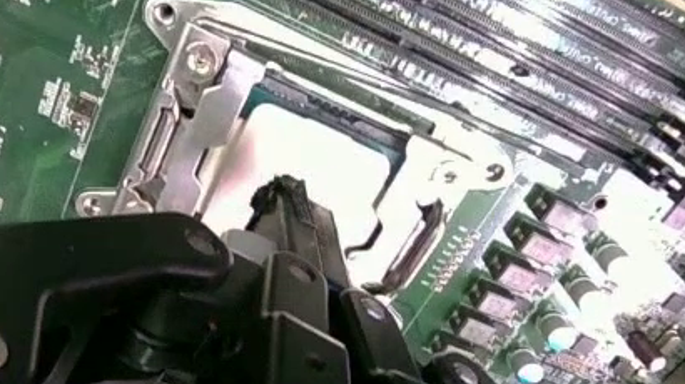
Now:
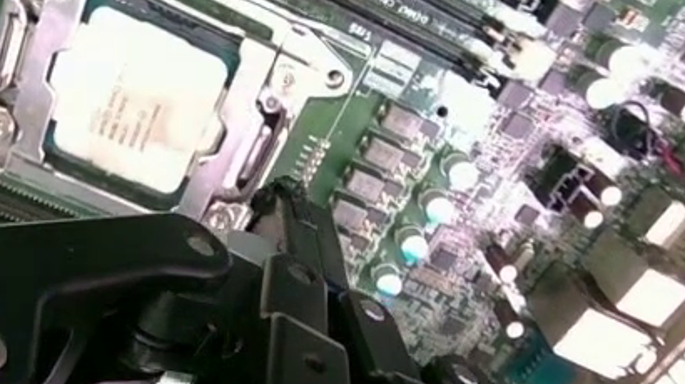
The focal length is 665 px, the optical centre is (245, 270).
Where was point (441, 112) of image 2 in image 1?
[600, 204]
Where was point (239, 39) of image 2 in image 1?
[403, 134]
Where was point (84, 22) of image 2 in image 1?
[243, 118]
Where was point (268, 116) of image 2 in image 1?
[423, 209]
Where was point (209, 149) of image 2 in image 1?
[362, 244]
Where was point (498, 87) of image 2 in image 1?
[680, 189]
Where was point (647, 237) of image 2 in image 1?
out of view
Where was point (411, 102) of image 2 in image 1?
[570, 194]
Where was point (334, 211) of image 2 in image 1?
[482, 302]
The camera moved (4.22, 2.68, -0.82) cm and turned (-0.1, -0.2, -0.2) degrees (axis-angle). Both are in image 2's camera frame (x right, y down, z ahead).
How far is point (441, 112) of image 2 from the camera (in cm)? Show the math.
Same point in image 1: (600, 204)
Lens distortion: small
Without the rotation = (600, 204) rotated by (0.1, 0.2, 0.2) degrees = (603, 204)
Shift in x = 603 - 441 = 162 px
Pixels from centre = 603 - 245 = 358 px
Depth = (focal length × move right - pixels from centre × move ahead) / shift = (665 × 4.22 - 358 × (-0.82)) / 162 = (2806.3 - (-293.56)) / 162 = 3099.86 / 162 = 19.1 cm
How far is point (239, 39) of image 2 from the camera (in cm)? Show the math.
Same point in image 1: (403, 134)
Lens distortion: small
Without the rotation = (403, 134) rotated by (0.1, 0.2, 0.2) degrees = (406, 133)
Shift in x = 406 - 239 = 167 px
Pixels from centre = 406 - 245 = 161 px
Depth = (focal length × move right - pixels from centre × move ahead) / shift = (665 × 4.22 - 161 × (-0.82)) / 167 = (2806.3 - (-132.02)) / 167 = 2938.32 / 167 = 17.6 cm
